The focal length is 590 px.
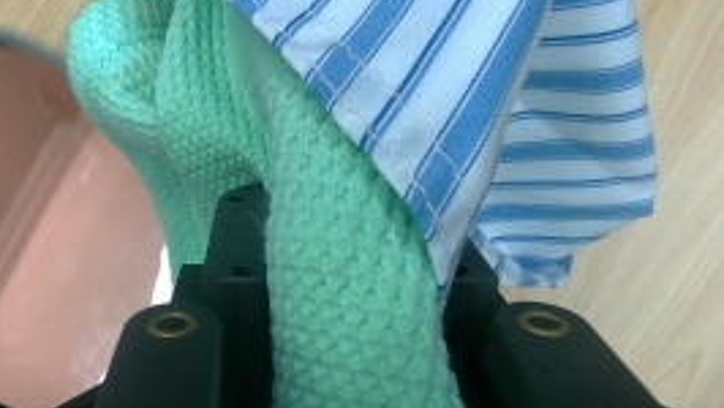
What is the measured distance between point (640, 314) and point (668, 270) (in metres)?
0.023

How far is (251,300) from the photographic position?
80 mm

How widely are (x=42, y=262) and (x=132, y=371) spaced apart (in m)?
0.293

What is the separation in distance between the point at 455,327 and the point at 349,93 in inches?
1.45

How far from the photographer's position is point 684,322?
0.938 feet

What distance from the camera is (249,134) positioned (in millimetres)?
107

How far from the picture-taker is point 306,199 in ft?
0.264

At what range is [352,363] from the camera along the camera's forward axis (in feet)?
0.239

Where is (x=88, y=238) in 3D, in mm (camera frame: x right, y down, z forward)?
(-152, 19, 311)

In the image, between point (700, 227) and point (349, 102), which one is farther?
point (700, 227)

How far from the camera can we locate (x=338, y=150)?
0.082 metres

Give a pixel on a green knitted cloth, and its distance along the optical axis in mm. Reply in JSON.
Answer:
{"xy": [347, 325], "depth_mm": 74}

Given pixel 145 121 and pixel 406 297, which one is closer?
pixel 406 297

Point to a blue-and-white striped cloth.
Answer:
[507, 80]

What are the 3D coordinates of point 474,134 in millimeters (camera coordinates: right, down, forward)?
(15, -9, 83)

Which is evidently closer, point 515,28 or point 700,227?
point 515,28

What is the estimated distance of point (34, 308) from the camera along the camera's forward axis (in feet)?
1.010

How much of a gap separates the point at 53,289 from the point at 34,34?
15.5 centimetres

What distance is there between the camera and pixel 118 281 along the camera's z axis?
1.005 feet
